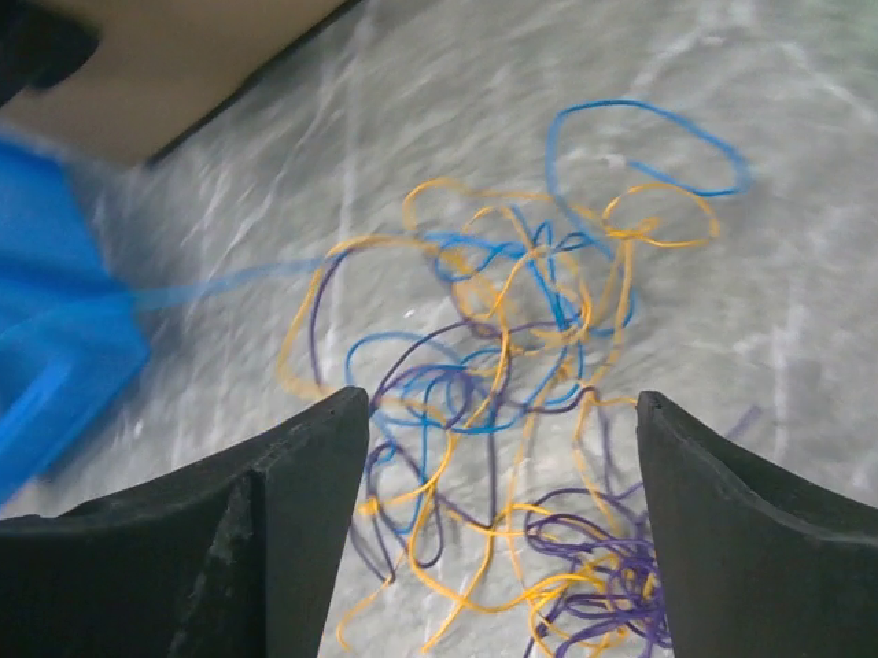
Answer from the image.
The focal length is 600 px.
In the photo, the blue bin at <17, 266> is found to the left of the gripper.
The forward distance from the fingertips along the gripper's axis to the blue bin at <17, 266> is 0.152m.
